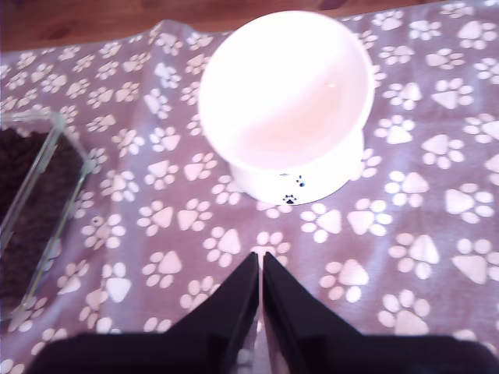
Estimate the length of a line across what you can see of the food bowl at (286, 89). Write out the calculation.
Actual size ≈ 12.8 cm
Opposite edges: (200, 90), (365, 122)
Apparent size = √((365 - 200)² + (122 - 90)²) = 168 px
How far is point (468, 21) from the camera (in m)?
0.349
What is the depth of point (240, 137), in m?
0.286
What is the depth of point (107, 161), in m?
0.363
